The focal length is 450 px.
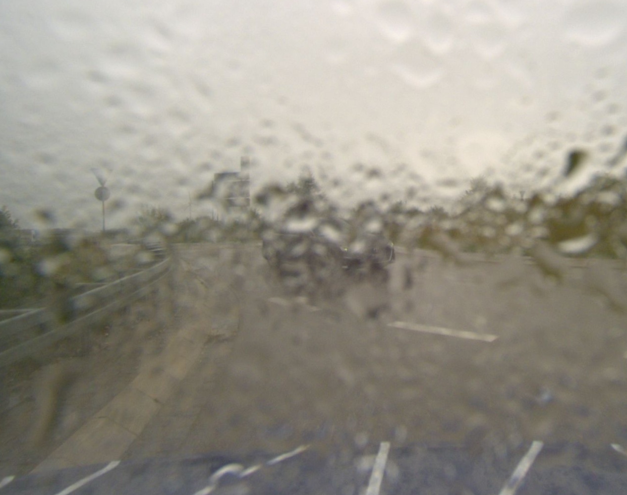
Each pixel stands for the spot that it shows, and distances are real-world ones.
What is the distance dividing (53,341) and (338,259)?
7265mm

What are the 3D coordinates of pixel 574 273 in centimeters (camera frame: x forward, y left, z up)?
(983, -618, -62)

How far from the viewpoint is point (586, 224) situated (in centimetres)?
1377

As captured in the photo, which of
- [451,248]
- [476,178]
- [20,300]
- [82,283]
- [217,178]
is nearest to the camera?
[20,300]

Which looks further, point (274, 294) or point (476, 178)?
point (476, 178)

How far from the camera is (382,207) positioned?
54.2 m

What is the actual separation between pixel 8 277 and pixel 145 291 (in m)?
6.97

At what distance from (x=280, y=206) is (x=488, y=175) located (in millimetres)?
23588

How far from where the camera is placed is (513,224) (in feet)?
51.8

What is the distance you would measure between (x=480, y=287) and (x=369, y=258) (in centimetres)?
275

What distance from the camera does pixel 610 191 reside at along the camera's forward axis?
1773 centimetres

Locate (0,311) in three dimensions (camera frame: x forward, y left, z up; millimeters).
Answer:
(9328, 5503, -1107)

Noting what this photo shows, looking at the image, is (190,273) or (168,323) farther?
(190,273)

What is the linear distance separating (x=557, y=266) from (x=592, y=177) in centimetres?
1186

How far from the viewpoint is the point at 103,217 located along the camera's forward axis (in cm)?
2051

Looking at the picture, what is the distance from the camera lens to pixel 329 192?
1763 inches

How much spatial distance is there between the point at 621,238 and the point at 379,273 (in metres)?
7.50

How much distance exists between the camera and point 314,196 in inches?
1785

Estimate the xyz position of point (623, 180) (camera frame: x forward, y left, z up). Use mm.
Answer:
(17553, -13523, 2899)

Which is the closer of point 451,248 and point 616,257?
point 616,257

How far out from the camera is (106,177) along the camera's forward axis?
20564mm

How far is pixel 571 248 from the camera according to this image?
35.6 feet

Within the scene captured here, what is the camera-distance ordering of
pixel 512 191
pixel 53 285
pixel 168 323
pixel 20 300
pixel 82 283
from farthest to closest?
pixel 512 191 > pixel 82 283 > pixel 53 285 > pixel 20 300 > pixel 168 323
